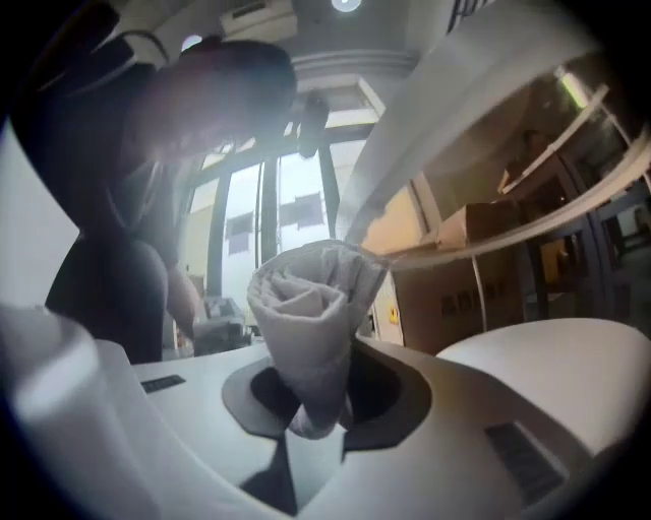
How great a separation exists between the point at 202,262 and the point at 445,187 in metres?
3.22

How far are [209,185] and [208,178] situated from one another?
0.18 m

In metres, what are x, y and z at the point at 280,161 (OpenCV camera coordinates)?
(-0.714, -1.515, 2.083)

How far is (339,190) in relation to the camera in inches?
70.34

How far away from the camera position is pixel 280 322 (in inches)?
2.56

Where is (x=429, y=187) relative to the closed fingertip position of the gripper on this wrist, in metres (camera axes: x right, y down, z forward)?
(1.063, -0.802, 1.215)

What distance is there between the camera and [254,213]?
191.1 cm

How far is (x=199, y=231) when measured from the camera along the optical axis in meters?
2.07

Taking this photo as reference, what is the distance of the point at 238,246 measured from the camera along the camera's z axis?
1.85 meters

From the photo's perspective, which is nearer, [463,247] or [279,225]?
[463,247]

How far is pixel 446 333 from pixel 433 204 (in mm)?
1363

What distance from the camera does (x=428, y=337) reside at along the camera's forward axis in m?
0.46

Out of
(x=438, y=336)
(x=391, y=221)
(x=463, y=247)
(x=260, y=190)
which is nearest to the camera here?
(x=438, y=336)

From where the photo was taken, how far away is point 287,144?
2.11 meters

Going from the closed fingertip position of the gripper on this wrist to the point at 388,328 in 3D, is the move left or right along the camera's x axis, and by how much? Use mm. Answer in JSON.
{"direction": "right", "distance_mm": 284}

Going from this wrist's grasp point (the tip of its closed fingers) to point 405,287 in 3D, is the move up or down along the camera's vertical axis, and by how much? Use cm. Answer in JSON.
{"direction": "down", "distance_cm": 4.5}

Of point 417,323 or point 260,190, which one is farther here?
point 260,190

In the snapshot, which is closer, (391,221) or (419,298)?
(419,298)

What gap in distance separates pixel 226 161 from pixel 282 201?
1729 mm

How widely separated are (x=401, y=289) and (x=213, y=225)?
2.58 meters

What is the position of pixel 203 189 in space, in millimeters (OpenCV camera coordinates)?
(-2328, -1348, 2315)

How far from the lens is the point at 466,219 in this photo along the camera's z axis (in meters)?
0.55

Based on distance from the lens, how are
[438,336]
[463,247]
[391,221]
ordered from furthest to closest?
1. [391,221]
2. [463,247]
3. [438,336]

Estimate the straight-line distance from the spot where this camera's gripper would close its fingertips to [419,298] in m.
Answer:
0.52

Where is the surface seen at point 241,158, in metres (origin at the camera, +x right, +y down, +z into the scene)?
(-1.507, -1.800, 2.237)

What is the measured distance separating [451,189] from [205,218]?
11.117 feet

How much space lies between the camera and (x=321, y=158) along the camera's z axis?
193.6 centimetres
